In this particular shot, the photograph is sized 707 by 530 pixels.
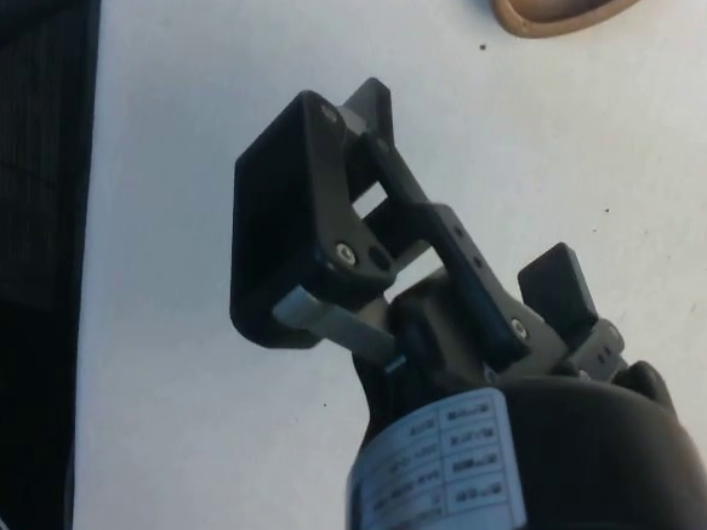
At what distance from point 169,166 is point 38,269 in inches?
48.62

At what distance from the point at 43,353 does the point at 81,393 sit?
1.107 m

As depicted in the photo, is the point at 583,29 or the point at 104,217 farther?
the point at 104,217

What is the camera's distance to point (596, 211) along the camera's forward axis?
1.255 ft

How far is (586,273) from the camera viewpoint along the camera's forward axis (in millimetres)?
404

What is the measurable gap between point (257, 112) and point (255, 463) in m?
0.262

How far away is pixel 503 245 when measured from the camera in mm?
400

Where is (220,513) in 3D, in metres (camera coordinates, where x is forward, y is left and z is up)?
(0.556, 0.100, -0.187)

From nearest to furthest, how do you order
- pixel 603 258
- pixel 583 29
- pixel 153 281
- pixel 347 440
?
1. pixel 583 29
2. pixel 603 258
3. pixel 153 281
4. pixel 347 440

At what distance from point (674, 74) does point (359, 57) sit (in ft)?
0.477

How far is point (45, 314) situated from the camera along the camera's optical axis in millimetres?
1578

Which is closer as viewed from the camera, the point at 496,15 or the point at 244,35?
the point at 496,15

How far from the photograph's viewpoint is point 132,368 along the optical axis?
484 millimetres

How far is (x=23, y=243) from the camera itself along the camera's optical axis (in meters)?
1.477

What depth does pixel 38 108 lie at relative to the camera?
131.8 cm

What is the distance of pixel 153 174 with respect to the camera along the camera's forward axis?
0.403 m

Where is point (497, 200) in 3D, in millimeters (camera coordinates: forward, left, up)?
(386, -76, 34)

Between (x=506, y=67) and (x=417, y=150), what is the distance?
5.9cm

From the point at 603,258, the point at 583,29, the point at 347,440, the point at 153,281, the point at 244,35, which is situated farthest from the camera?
the point at 347,440

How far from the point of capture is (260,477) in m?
0.528

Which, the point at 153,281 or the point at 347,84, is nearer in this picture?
the point at 347,84

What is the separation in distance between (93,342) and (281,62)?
0.230 meters

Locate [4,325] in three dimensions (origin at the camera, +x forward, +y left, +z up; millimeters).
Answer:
(1506, 701, -122)
